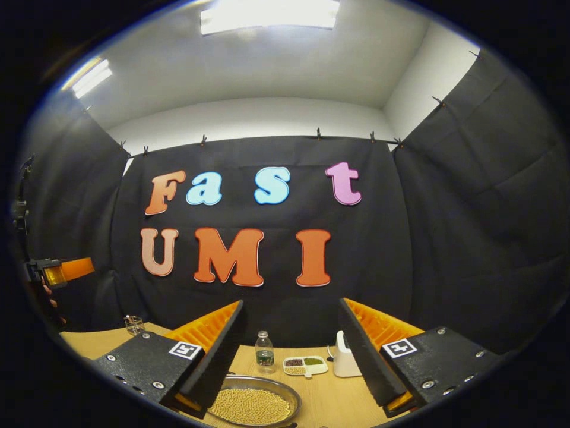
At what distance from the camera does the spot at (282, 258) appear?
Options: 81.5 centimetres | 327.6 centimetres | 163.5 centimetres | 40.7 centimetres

81.5 centimetres

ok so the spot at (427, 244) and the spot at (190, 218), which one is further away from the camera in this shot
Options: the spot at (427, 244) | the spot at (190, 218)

the spot at (190, 218)

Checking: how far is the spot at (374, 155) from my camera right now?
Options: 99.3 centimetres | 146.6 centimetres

99.3 centimetres

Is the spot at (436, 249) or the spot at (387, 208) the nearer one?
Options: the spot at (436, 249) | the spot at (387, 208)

the spot at (436, 249)

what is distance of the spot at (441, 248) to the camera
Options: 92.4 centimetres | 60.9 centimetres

60.9 centimetres

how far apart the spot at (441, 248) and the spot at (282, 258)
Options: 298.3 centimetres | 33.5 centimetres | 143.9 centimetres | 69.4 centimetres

69.4 centimetres

